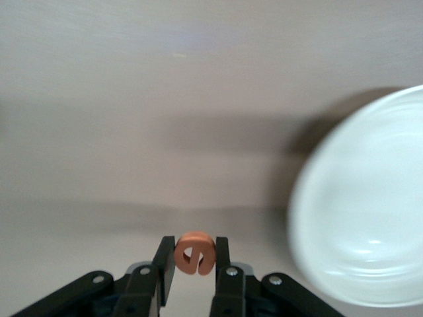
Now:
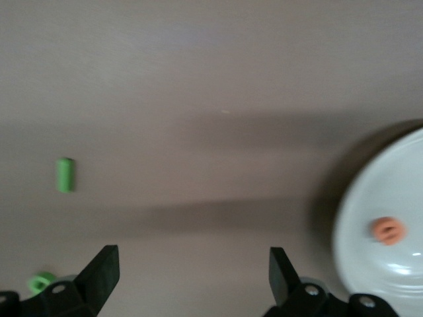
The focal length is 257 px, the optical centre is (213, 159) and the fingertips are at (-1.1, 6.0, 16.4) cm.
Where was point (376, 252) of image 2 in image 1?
[334, 242]
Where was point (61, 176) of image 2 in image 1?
out of view
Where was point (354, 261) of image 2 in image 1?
[311, 251]
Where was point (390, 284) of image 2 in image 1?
[346, 268]
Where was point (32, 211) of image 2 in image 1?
out of view
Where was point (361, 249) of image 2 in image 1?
[319, 241]
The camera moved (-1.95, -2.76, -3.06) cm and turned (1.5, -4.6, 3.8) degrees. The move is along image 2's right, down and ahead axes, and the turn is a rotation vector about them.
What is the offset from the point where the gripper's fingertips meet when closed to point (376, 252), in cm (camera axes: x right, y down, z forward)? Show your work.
Match in image 1: (334, 242)
Lens distortion: small
Corrected for the turn = (334, 242) rotated by (-1.5, 4.6, -3.8) degrees = (367, 244)
Disparity in x = 367 - 376 = -9 px, too small to triangulate
Depth by eye ≈ 24.6 cm
Right of the camera ≈ 15.9 cm
Down from the camera ≈ 9.1 cm
From the fingertips = (right, down, depth) - fingertips = (15.9, 9.1, 24.6) - (-1.1, 6.0, 16.4) = (17.0, 3.1, 8.2) cm
Would the fingertips close on that exact spot? no
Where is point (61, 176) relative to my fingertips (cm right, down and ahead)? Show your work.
Match in image 1: out of view, so can't triangulate
Depth by eye ≈ 22.8 cm
Right of the camera = (x - centre x) * depth / focal length = (61 - 213) * 22.8 / 257 = -13.5 cm
Down from the camera = (y - centre y) * depth / focal length = (176 - 159) * 22.8 / 257 = 1.5 cm
From the fingertips = (right, down, depth) - fingertips = (-13.5, 1.5, 22.8) - (-1.1, 6.0, 16.4) = (-12.4, -4.5, 6.4) cm
Would the fingertips close on that exact spot? no
